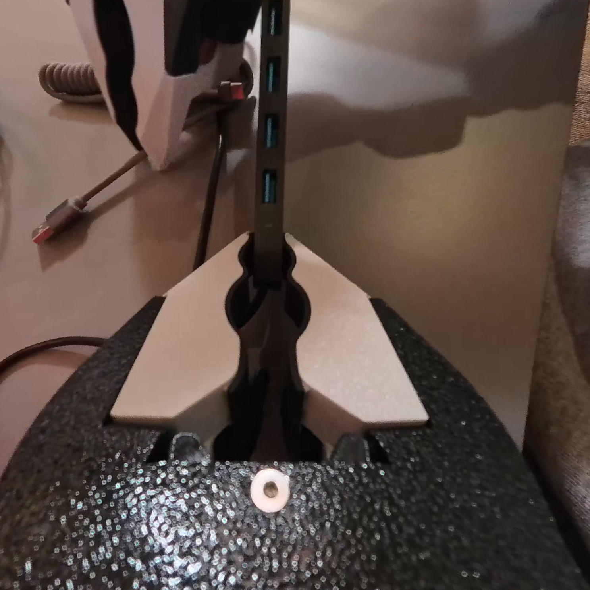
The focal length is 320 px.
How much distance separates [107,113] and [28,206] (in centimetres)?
7.5

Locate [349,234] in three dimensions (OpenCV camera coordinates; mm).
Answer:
(25, -31, 155)

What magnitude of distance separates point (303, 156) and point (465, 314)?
0.109m

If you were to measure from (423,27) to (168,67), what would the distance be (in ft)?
0.514

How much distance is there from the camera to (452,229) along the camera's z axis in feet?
0.499

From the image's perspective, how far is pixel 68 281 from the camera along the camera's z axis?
160 mm

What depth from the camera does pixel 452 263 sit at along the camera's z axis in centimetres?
14.9

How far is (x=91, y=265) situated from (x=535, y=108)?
0.789 feet

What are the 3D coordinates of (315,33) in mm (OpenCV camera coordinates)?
(11, -164, 185)

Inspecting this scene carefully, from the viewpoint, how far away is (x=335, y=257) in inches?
6.03

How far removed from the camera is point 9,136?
0.186m

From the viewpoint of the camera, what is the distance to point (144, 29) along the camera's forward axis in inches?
4.15

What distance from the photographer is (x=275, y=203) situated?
11.2 cm

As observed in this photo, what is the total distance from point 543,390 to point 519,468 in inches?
5.33

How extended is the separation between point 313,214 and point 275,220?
51 mm

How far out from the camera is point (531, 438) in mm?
168

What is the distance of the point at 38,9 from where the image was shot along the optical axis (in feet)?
0.699

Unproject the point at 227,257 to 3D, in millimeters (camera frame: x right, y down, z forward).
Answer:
(-25, -15, 111)
